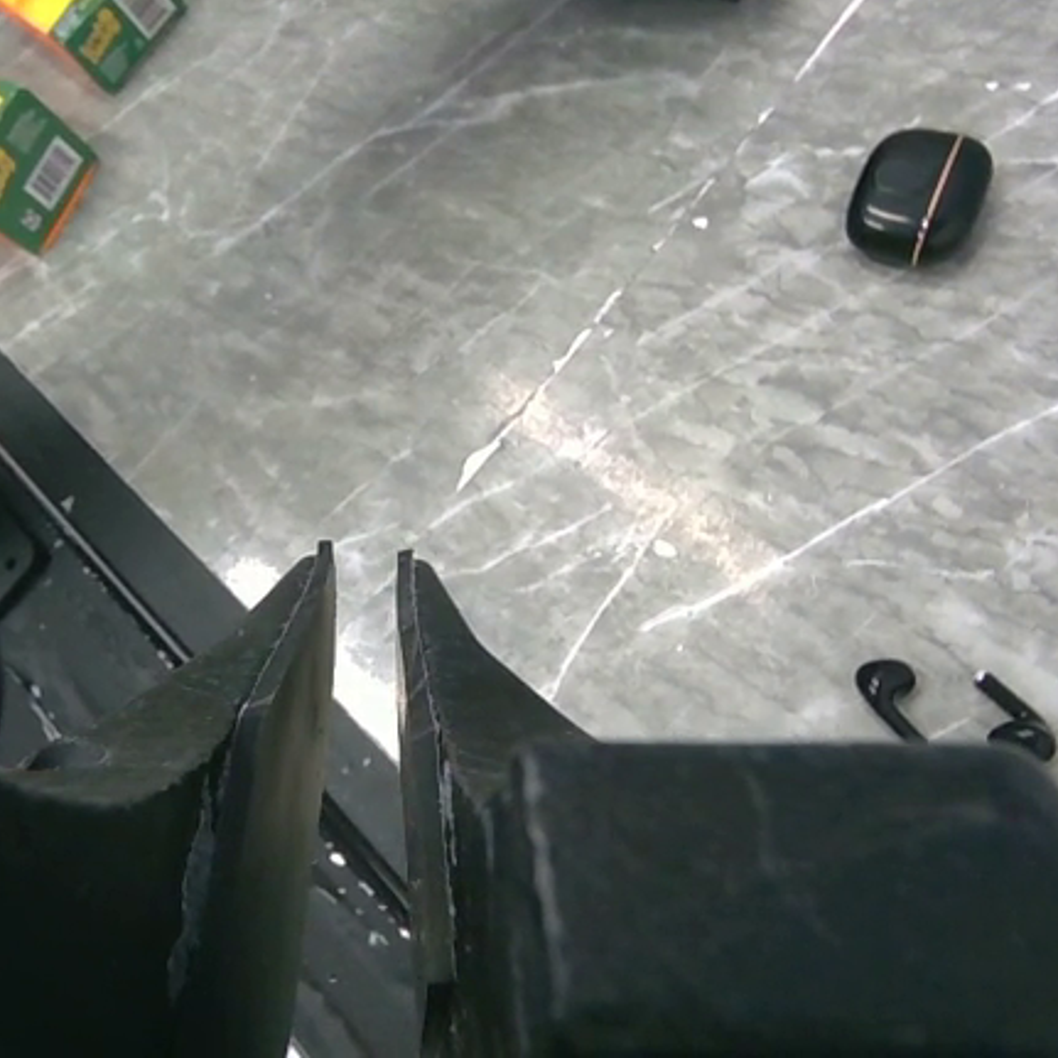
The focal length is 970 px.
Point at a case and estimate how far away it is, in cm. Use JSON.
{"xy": [921, 192], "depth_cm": 35.3}
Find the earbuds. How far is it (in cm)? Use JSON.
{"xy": [889, 693], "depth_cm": 31.8}
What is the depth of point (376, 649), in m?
0.405
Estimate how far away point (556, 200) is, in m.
0.440
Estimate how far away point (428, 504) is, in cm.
41.7
